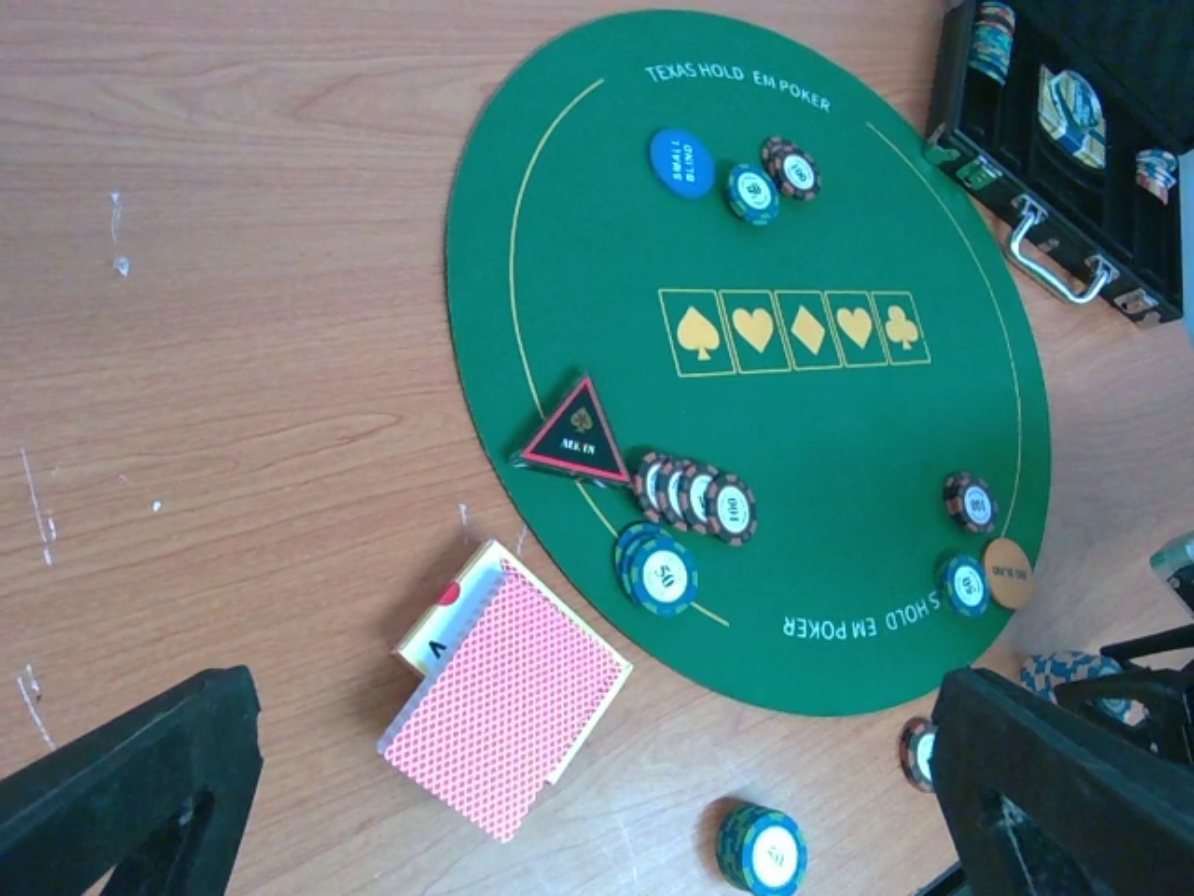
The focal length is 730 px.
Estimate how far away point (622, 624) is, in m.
0.371
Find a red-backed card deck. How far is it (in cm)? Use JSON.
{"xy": [508, 702], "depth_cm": 30.6}
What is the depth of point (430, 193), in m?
0.388
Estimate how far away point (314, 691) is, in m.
0.304
